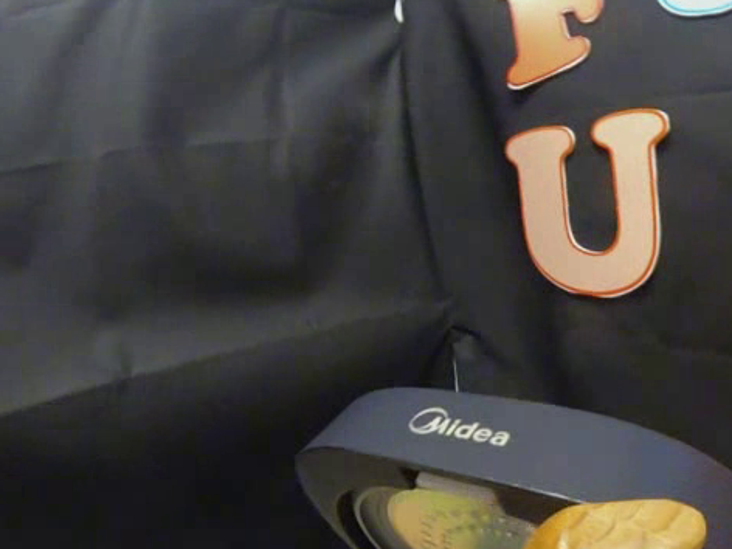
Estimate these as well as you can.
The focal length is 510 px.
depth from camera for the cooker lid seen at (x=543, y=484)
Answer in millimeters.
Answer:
101
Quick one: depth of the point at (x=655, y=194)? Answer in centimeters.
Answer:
52.6
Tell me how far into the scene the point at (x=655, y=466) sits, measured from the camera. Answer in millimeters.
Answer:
102
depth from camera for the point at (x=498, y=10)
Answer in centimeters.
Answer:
71.9
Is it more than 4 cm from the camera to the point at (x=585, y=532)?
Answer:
yes
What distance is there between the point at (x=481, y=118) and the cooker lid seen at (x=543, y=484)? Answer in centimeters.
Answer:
77.0
